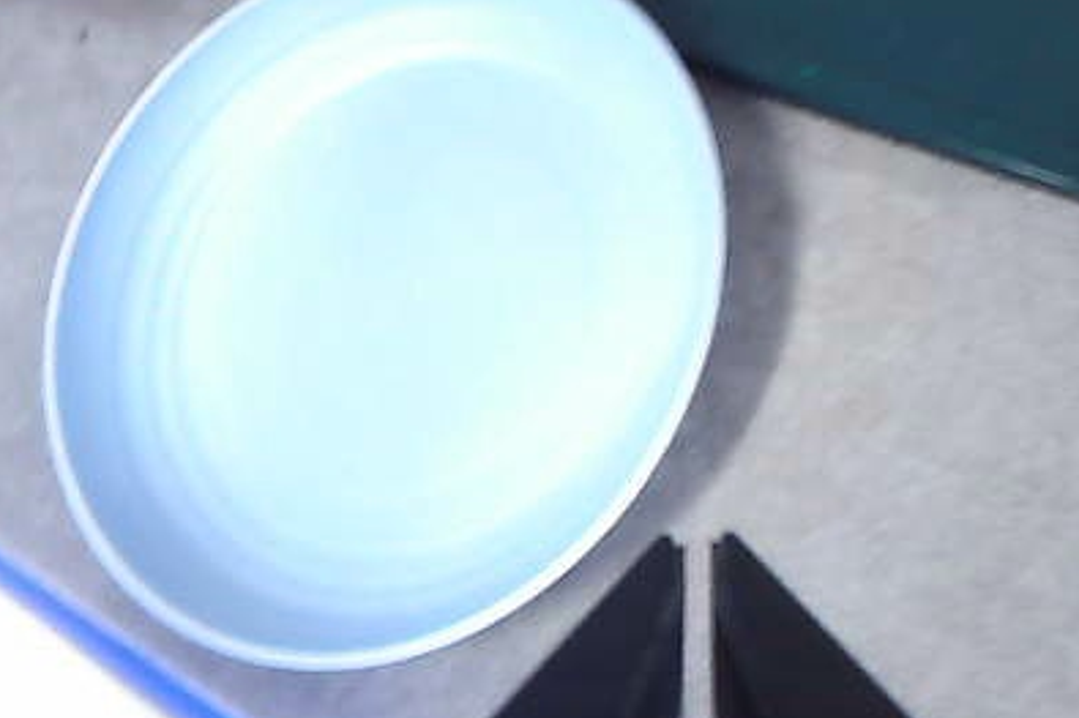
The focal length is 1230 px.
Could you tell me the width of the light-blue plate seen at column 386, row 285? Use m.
Around 0.196 metres.
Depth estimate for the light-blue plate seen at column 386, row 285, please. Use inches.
Around 13.7 inches.
